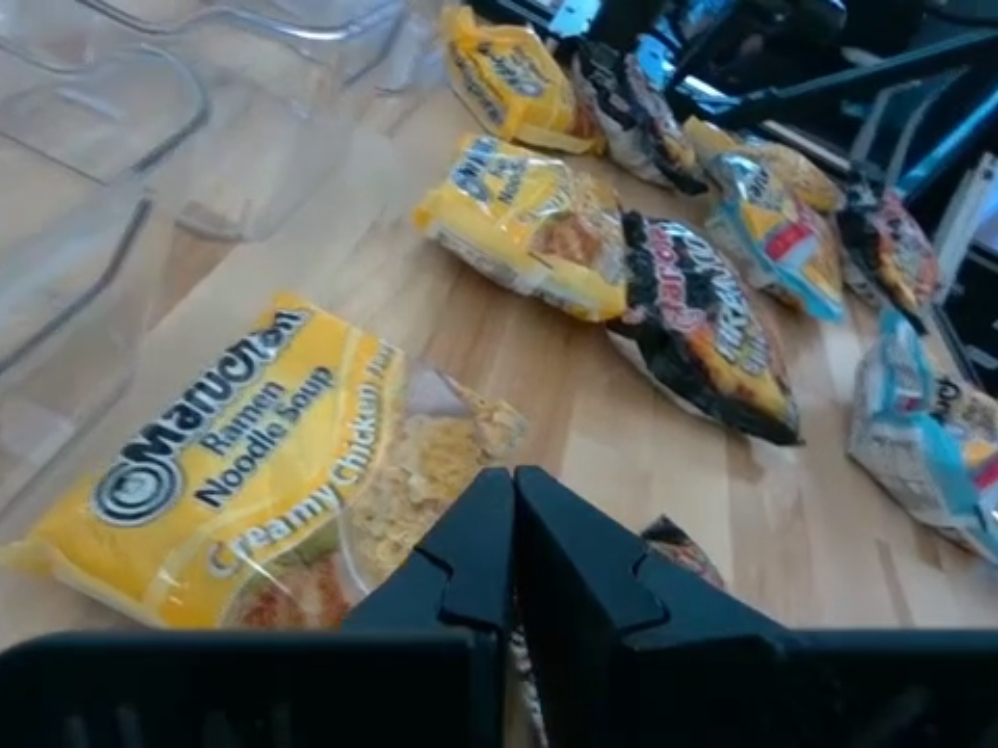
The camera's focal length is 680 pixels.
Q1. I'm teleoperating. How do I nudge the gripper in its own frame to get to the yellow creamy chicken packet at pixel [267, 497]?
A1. Left: 2.4 inches, down: 1.6 inches, forward: 2.9 inches.

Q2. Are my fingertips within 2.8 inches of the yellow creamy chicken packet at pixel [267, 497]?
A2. No.

